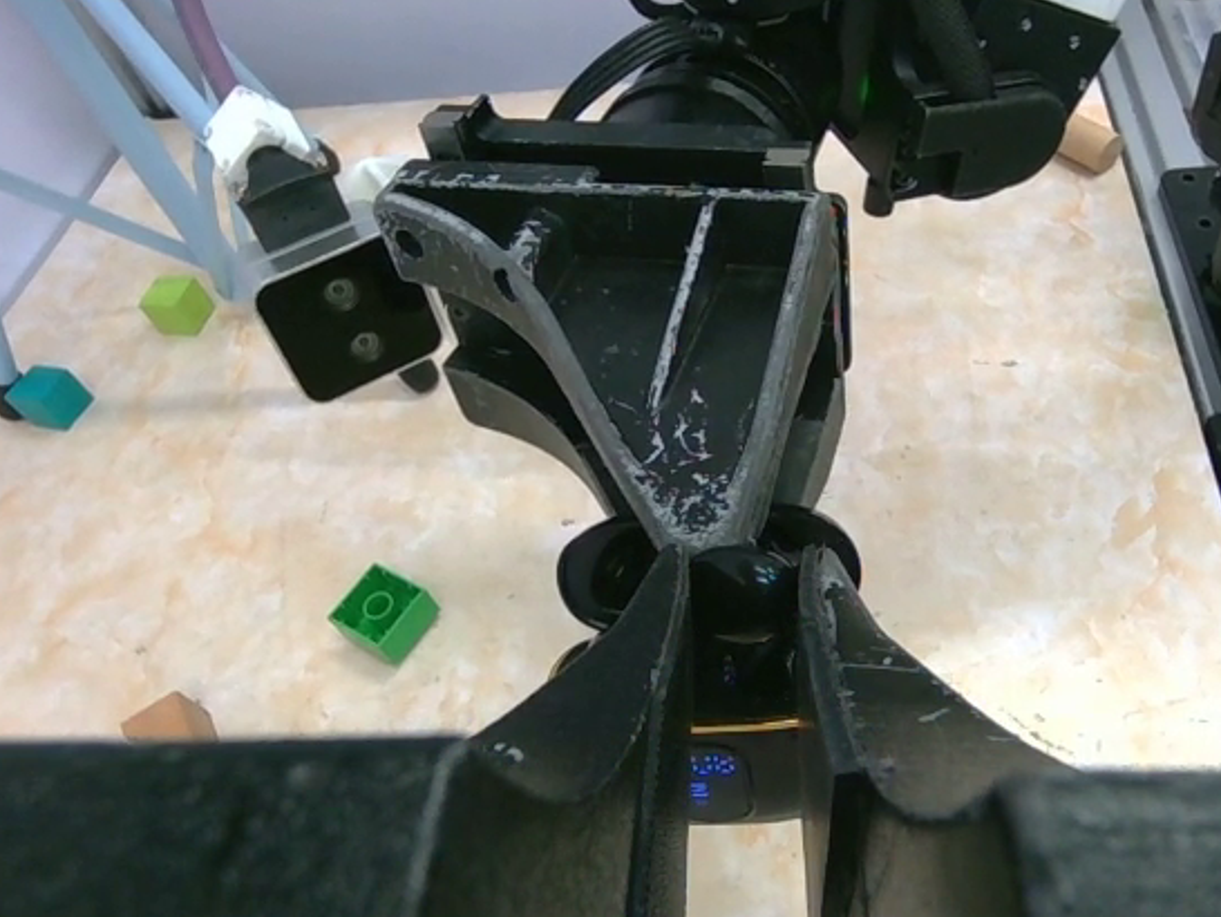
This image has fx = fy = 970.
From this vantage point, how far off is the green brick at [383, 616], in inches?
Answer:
Looks like 16.6 inches.
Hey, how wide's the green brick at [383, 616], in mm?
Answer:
Looks like 38 millimeters.
